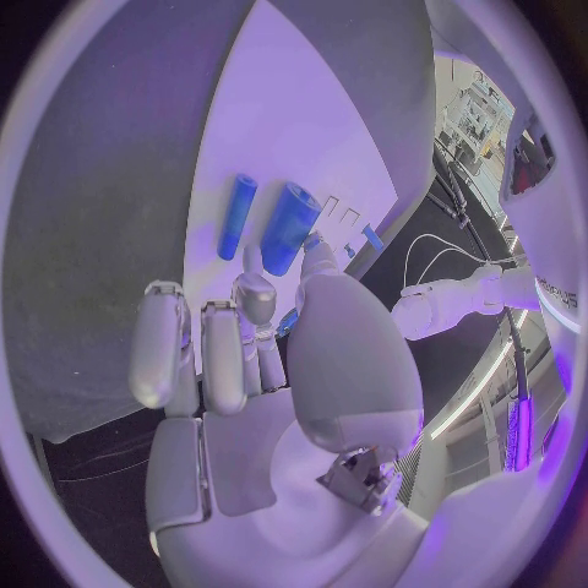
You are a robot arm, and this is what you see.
Q1. Estimate how far from the lens the surface at <276, 154> is. (in cm)
A1. 9.5 centimetres

Q2. what depth is the surface at <308, 119> at
(in cm)
A2. 8.8 centimetres

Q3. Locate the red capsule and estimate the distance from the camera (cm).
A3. I'd need a view that shows the red capsule, and this one doesn't.

Q4. Find a thick blue cylinder. Give the pixel, then the depth in cm.
A4. <289, 228>, 11.8 centimetres

